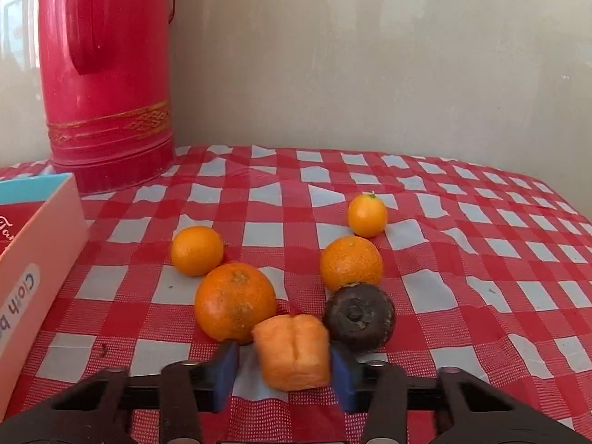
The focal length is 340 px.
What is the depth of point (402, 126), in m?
0.429
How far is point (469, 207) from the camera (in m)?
0.323
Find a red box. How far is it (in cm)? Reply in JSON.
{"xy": [11, 280], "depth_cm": 13.5}
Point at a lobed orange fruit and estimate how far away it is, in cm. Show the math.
Position in the image: (291, 351)
Endpoints: (287, 314), (299, 390)
Span in the image = sqrt((299 - 287)^2 + (390 - 314)^2) = 77 px
Actual span: about 3.4 cm
Distance = focal length * actual span / span in the image = 340 * 3.4 / 77 = 15.0 cm
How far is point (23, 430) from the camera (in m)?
0.053
